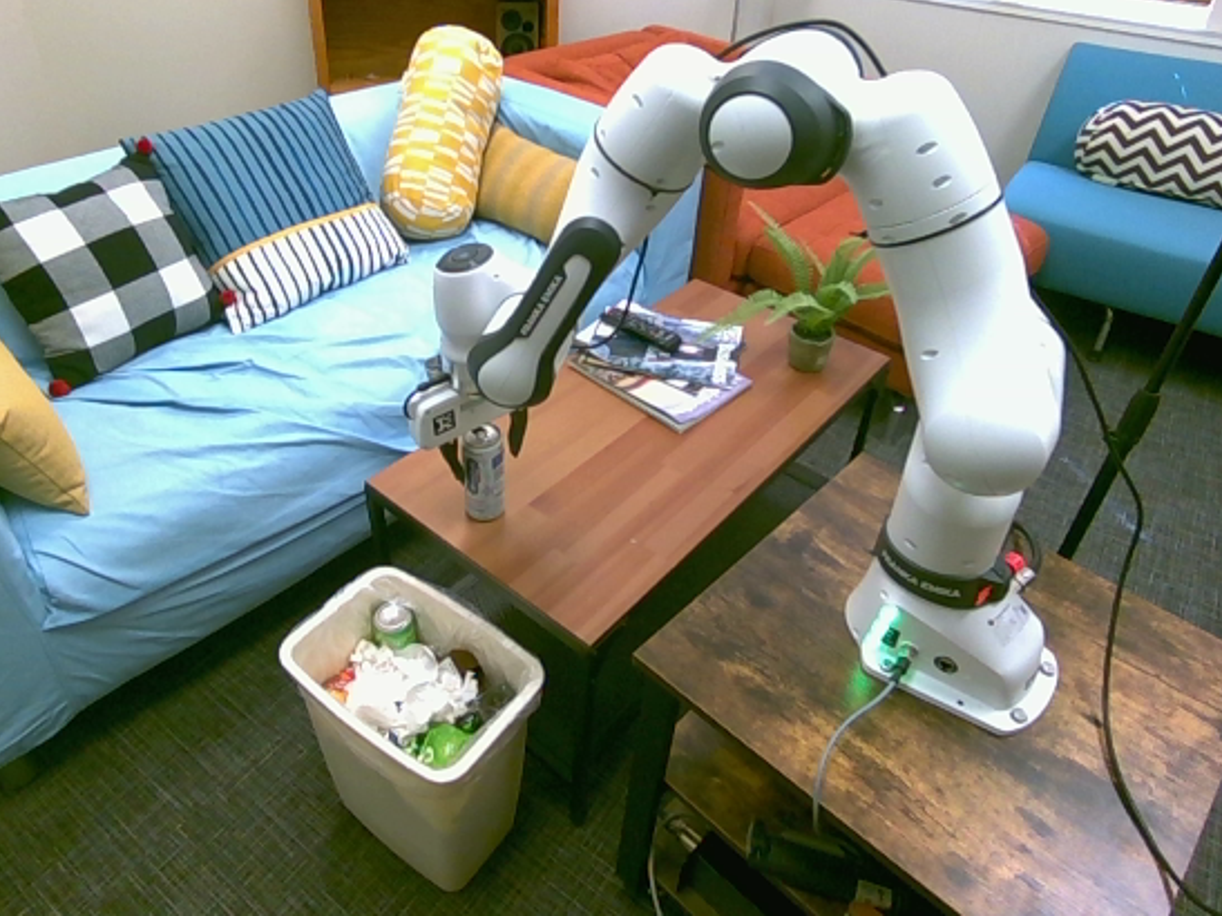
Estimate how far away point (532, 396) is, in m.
0.97
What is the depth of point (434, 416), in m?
1.11
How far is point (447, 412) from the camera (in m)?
1.13
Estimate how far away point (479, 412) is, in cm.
115.7
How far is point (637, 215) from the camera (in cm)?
86.5
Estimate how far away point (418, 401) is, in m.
1.11
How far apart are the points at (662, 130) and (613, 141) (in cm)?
5.3
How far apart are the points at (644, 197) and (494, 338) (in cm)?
22.0
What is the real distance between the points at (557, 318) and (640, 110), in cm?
22.2
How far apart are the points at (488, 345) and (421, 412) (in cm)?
18.7
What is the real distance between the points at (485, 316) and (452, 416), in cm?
16.1
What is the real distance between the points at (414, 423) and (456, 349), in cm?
11.9
